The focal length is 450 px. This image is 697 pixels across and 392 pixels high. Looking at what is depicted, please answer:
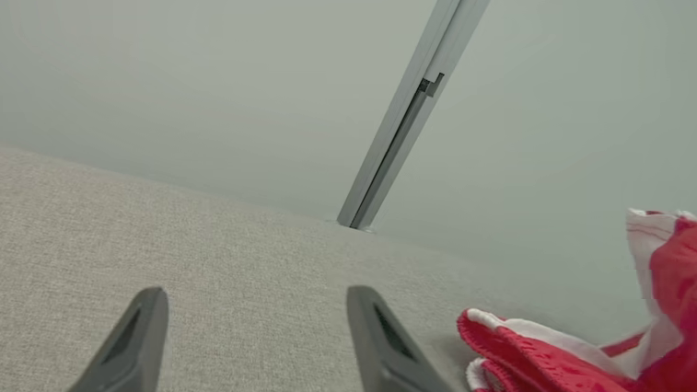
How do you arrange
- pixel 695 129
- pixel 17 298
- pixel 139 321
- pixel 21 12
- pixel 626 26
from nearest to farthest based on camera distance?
pixel 139 321, pixel 17 298, pixel 21 12, pixel 626 26, pixel 695 129

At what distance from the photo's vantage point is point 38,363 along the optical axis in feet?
0.549

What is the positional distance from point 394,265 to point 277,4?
0.391m

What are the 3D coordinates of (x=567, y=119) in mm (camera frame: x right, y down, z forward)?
(338, -115, 799)

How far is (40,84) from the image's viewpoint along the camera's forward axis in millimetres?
567

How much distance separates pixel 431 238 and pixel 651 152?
1.270 ft

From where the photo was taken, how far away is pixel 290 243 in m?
0.363

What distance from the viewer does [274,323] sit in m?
0.255

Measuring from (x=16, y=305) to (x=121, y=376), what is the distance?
0.171 m

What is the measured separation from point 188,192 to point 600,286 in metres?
0.894

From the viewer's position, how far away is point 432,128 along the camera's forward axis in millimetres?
757

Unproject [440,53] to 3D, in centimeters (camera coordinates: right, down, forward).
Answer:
(12.6, -19.7, 71.0)

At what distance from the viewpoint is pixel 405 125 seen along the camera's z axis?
0.747 m

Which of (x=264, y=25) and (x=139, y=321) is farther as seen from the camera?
(x=264, y=25)

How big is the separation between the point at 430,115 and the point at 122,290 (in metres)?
0.596

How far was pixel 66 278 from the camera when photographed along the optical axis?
0.719 ft

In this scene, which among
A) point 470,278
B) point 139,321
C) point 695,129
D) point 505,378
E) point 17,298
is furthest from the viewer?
point 695,129

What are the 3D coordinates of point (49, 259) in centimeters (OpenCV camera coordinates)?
(-16.6, 3.3, 22.7)

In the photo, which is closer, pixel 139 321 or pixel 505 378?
pixel 139 321

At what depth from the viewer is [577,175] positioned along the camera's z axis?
33.56 inches

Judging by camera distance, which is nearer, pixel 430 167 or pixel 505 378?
pixel 505 378

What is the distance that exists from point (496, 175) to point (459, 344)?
543 millimetres

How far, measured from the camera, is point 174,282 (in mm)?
252
